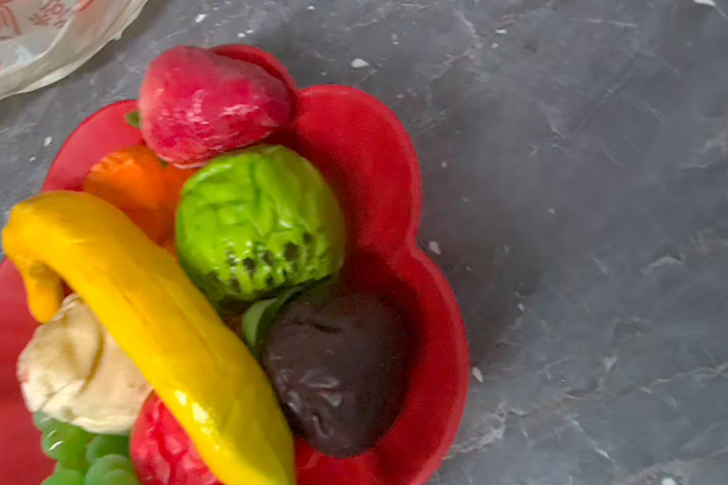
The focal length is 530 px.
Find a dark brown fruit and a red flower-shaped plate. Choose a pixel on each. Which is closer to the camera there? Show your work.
Dark brown fruit: at (335, 371), depth ~ 18.5 cm
Red flower-shaped plate: at (363, 144), depth ~ 22.4 cm
Compare the depths: 18.5 < 22.4
Closer: dark brown fruit
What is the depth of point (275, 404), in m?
0.194
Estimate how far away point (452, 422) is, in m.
0.180
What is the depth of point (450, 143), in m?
0.257
